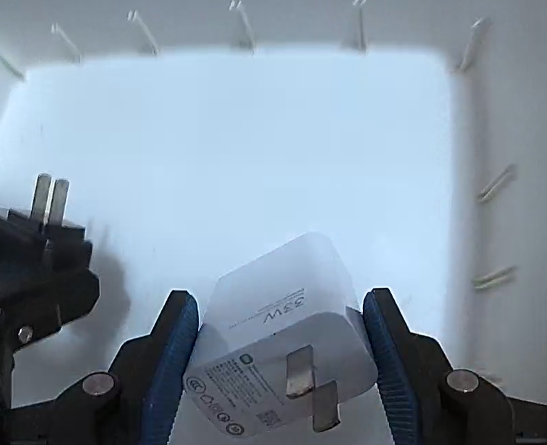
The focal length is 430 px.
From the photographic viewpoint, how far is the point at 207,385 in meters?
0.102

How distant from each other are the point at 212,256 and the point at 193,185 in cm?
3.6

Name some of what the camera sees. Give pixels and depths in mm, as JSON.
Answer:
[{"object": "white charger", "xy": [282, 324], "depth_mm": 98}]

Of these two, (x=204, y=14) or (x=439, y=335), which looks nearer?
(x=439, y=335)

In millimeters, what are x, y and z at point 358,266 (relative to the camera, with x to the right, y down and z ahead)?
(35, 19, 175)

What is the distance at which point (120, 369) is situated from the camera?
3.35 inches

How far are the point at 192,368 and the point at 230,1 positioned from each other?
16.1 cm

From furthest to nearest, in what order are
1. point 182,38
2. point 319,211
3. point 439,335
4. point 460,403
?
point 182,38 → point 319,211 → point 439,335 → point 460,403

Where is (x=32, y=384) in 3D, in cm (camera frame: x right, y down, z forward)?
(-12.9, 8.9, 19.2)

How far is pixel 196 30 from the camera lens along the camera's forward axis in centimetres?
20.4

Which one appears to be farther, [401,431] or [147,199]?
[147,199]

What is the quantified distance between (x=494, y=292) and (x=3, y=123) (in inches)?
11.63

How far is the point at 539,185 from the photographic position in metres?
0.115

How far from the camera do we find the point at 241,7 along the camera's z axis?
18.4 centimetres

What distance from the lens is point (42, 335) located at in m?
0.117

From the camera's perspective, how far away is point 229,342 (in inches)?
3.99

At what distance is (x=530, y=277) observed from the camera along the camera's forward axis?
112 mm

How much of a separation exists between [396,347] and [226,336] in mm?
41
